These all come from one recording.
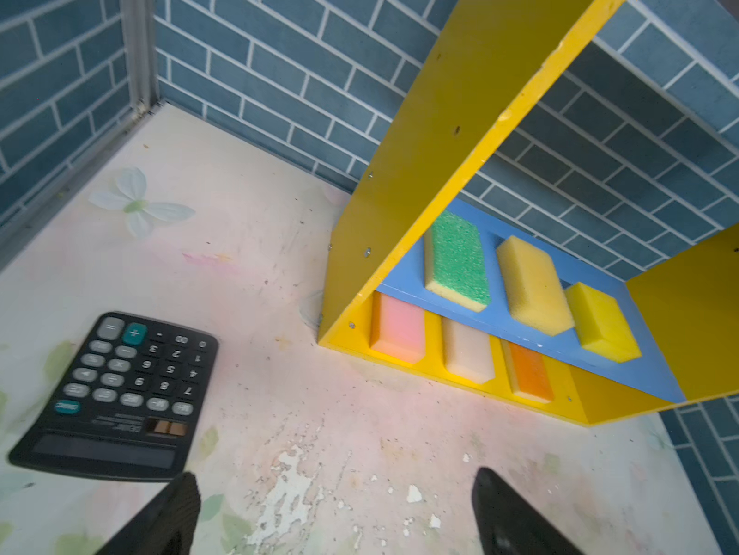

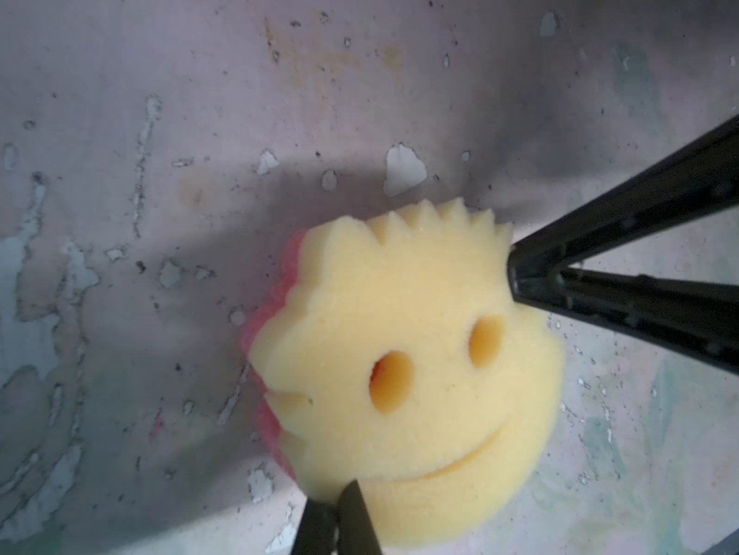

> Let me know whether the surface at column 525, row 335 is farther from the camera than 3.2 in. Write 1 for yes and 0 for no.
1
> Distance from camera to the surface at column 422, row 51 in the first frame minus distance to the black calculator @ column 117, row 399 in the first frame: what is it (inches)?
The gap is 9.5 in.
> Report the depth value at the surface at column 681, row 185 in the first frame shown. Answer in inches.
24.1 in, roughly.
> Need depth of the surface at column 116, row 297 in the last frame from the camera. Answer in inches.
3.5 in, roughly.
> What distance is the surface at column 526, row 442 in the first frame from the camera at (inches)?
It's about 19.5 in away.
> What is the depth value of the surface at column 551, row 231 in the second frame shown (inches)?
It's roughly 3.6 in from the lens.
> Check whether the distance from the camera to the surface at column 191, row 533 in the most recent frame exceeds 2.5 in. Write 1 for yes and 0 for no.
1
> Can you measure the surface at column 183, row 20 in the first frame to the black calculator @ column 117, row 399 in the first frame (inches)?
Best guess: 20.0 in.
